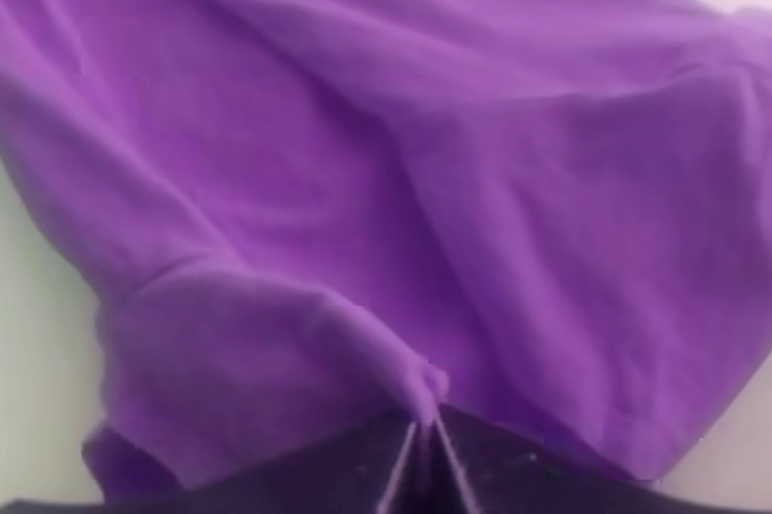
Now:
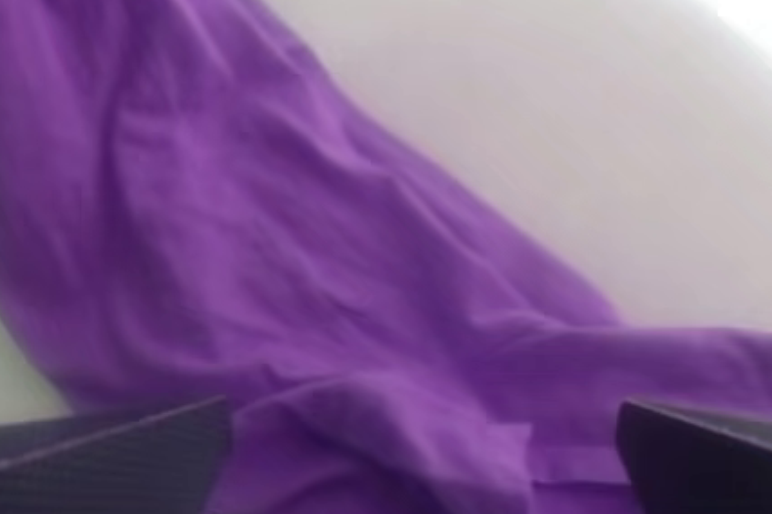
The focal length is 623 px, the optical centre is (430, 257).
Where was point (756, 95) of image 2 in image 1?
out of view
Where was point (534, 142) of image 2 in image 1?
out of view
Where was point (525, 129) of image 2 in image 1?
out of view
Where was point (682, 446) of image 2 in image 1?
on the gripper
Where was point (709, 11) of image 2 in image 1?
out of view
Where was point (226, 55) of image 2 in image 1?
out of view
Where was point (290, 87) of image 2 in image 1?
out of view
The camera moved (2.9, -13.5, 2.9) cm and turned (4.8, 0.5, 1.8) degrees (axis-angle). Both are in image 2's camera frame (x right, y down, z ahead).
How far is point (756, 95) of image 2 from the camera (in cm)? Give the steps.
In image 1: out of view, so can't triangulate
Estimated depth ≈ 28.0 cm
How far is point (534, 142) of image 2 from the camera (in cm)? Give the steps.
In image 1: out of view, so can't triangulate
Estimated depth ≈ 27.1 cm
